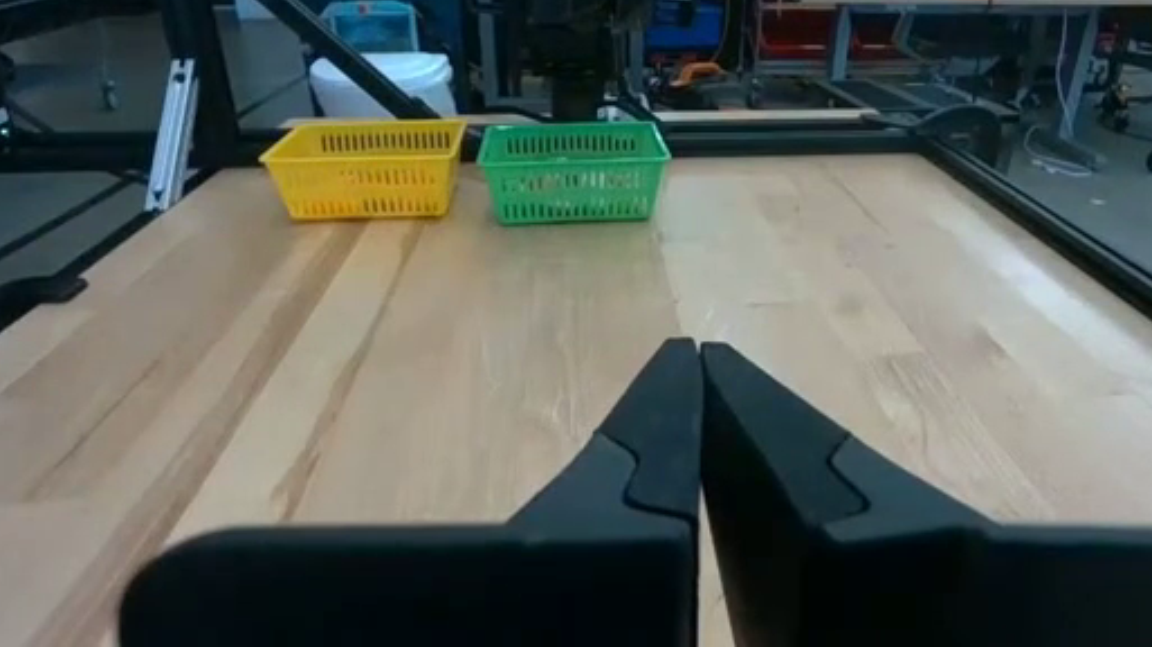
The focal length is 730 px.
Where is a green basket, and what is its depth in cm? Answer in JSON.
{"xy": [571, 174], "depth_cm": 57.1}
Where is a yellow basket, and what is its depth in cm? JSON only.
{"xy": [371, 167], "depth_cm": 56.8}
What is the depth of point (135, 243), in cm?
56.2
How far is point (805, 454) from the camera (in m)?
0.071
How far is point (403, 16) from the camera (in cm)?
248.7
